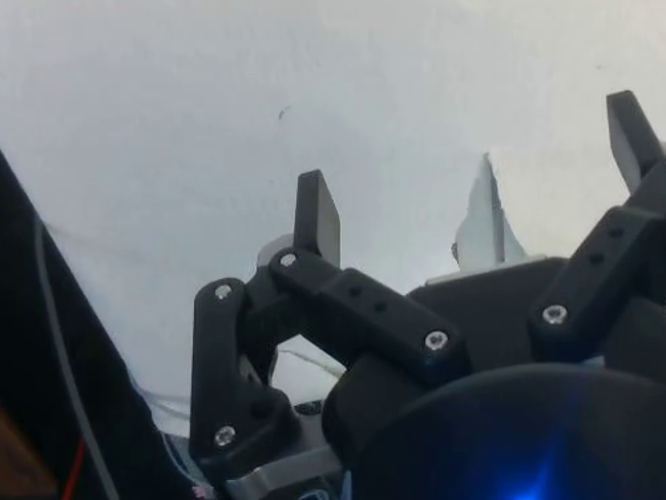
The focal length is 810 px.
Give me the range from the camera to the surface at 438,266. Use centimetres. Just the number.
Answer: 69.8
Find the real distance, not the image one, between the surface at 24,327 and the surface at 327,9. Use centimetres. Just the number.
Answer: 79.7
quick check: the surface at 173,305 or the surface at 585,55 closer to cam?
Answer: surface at 585,55
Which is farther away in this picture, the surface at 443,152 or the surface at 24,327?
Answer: surface at 24,327
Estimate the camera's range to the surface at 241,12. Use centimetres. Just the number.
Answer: 54.8
